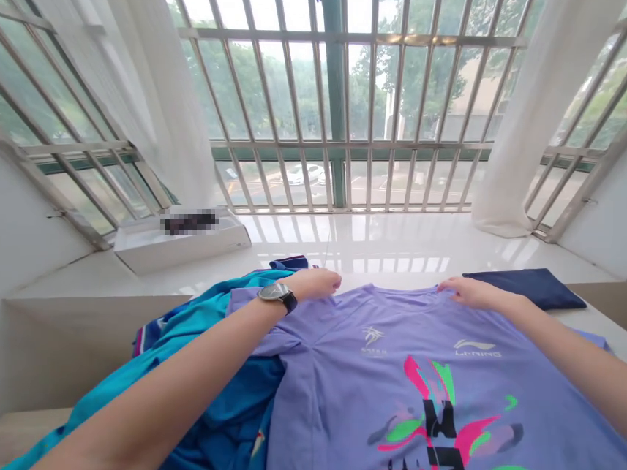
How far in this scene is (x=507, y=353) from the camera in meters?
0.324

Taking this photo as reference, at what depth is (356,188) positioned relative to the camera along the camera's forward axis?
3.677 feet

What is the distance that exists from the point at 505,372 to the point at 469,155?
1076 mm

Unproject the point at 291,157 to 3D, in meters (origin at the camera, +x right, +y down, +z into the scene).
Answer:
(-0.088, -0.460, 1.078)

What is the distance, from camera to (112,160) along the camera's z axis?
3.417 feet

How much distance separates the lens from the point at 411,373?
32.4 cm

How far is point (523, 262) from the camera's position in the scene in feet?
2.871

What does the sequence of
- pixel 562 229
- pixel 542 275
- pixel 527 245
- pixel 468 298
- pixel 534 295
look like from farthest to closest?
pixel 527 245 > pixel 562 229 > pixel 542 275 > pixel 534 295 > pixel 468 298

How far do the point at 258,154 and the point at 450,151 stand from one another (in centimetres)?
85.2

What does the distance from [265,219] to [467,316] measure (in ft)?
3.747

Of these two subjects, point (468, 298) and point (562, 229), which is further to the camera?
point (562, 229)

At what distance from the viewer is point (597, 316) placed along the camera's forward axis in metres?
0.347

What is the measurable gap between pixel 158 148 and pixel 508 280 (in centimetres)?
133.3

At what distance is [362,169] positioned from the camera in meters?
1.046

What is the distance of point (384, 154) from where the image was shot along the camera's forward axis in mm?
976

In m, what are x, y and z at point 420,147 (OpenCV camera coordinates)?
(0.470, -0.515, 0.939)

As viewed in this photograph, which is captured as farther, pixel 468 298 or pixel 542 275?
pixel 542 275

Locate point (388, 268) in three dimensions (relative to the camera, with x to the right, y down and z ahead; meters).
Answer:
(0.513, 0.304, 1.465)

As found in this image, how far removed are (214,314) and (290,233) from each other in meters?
1.010

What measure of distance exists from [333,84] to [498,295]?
1.085 metres

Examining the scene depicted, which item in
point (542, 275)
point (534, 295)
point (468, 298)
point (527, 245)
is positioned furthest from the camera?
point (527, 245)

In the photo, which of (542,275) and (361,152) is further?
(361,152)

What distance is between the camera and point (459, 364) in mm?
319
